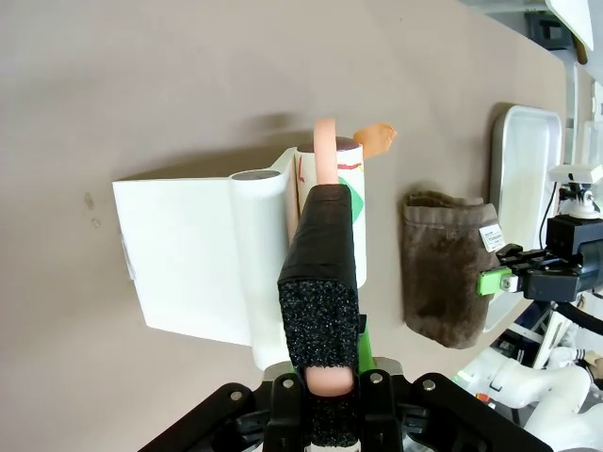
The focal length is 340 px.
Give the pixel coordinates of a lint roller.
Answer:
[354, 226]

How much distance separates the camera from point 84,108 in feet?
0.53

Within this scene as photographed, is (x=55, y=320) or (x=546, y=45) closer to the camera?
(x=55, y=320)

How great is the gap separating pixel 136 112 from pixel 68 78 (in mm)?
49

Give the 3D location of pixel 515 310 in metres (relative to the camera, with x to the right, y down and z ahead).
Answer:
(0.482, 0.178, 0.653)

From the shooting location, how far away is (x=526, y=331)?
171.3 centimetres

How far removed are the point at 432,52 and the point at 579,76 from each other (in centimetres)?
160.3

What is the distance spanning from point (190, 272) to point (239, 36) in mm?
155

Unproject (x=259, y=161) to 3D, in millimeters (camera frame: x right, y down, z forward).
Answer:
(-29, -49, 235)

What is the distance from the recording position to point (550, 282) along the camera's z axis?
0.893 feet

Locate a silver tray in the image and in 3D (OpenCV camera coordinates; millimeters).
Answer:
(522,169), at (367, -101, 481)

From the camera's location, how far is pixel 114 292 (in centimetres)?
20.2

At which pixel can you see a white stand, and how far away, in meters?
[188, 254], 0.183 meters

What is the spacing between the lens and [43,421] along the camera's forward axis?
0.18 meters

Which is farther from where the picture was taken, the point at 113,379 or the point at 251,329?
the point at 113,379

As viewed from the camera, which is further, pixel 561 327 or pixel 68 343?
pixel 561 327

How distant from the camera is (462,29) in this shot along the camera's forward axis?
31.8 centimetres

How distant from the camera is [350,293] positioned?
0.282ft

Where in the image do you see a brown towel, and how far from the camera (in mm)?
(437,267), 327 mm

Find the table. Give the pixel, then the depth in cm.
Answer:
[188, 75], 19.2 cm

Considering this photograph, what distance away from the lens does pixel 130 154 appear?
186 mm

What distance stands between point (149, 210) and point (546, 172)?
69.0cm
